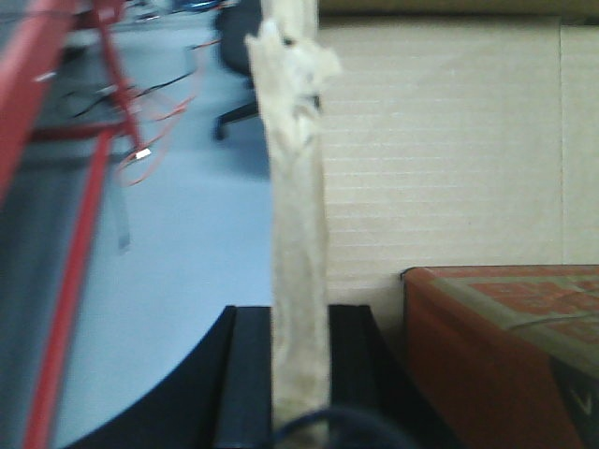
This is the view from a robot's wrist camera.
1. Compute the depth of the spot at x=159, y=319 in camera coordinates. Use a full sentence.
Measured from the camera, the spot at x=159, y=319 is 42.9 in away.
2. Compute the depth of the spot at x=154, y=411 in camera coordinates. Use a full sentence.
Measured from the camera, the spot at x=154, y=411 is 2.8 in away.
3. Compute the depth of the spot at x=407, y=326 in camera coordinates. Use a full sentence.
Measured from the camera, the spot at x=407, y=326 is 10.1 in away.
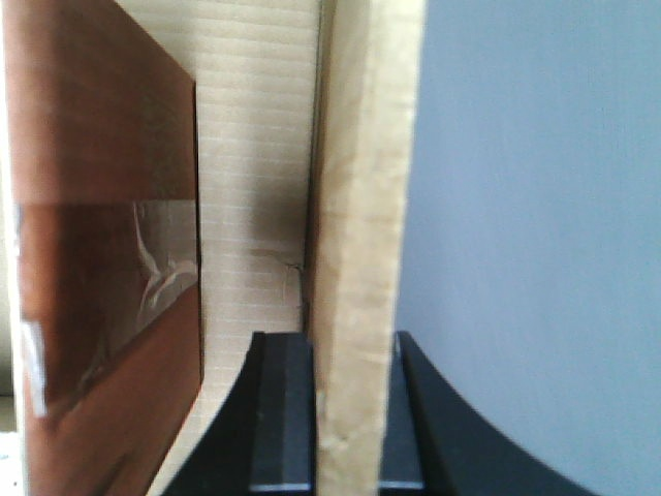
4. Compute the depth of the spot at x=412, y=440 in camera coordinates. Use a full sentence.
Measured from the camera, the spot at x=412, y=440 is 3.1 in away.
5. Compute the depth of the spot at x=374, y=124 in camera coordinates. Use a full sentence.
Measured from the camera, the spot at x=374, y=124 is 2.6 in away.
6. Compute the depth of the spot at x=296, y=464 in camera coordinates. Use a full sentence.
Measured from the camera, the spot at x=296, y=464 is 2.8 in away.
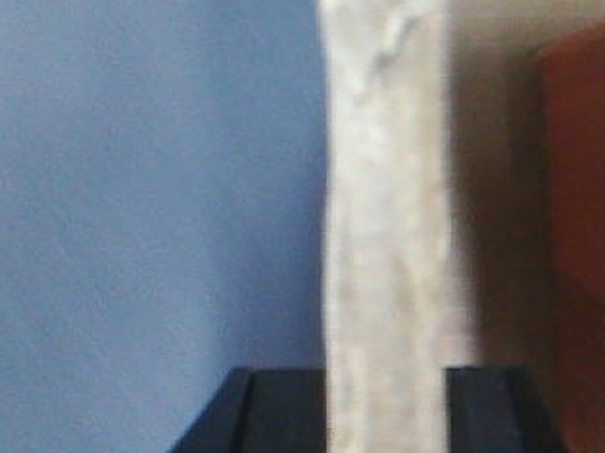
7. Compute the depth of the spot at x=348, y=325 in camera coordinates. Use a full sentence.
Measured from the camera, the spot at x=348, y=325 is 3.0 in away.
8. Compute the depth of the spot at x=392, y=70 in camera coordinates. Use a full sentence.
Measured from the camera, the spot at x=392, y=70 is 2.8 in away.
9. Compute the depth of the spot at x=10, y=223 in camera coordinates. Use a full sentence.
Measured from the camera, the spot at x=10, y=223 is 12.7 in away.
